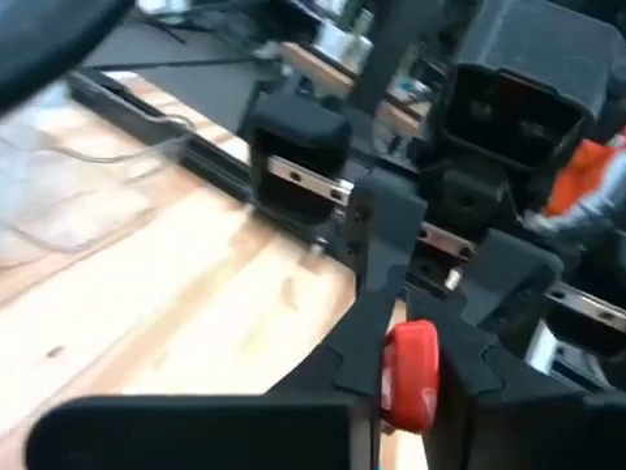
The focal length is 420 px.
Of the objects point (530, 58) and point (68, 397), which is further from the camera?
point (68, 397)

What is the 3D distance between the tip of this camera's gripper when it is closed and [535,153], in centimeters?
9.9

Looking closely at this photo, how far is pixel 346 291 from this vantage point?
1.812 ft

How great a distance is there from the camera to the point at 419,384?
71mm

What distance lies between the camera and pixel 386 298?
0.098 metres

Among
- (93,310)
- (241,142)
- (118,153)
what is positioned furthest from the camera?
(241,142)

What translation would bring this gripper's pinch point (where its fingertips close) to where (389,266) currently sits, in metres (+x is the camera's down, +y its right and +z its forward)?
(-0.009, 0.005, 0.034)

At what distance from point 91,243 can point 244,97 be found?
332.9cm

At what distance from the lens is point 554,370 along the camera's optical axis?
57.8 centimetres

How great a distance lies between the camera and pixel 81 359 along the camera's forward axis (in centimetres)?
33.0

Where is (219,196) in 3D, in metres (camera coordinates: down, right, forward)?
(-0.053, -0.126, 0.600)

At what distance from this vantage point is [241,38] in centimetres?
441.7

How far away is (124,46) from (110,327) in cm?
349.7

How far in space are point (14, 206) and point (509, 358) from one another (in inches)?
16.29

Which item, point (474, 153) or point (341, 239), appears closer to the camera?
point (474, 153)

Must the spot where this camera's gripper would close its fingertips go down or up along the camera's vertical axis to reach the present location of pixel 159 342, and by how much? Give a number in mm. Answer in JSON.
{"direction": "down", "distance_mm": 71}

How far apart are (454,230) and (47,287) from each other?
0.340 m

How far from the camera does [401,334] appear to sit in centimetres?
7.5

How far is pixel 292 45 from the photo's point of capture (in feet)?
5.939

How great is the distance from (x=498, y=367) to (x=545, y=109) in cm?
11.7

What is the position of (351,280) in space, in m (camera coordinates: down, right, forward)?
(0.062, 0.054, 0.580)

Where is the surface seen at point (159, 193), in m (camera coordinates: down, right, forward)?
(-0.050, -0.186, 0.540)

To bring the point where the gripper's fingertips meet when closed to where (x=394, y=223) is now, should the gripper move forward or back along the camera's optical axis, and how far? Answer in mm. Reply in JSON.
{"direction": "forward", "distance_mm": 45}

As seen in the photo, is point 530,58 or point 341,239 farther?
point 341,239

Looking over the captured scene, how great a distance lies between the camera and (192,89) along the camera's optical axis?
3191 mm

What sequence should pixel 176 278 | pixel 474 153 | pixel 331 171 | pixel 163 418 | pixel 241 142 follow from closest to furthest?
pixel 163 418 < pixel 474 153 < pixel 331 171 < pixel 176 278 < pixel 241 142

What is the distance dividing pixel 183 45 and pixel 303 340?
4.042 metres
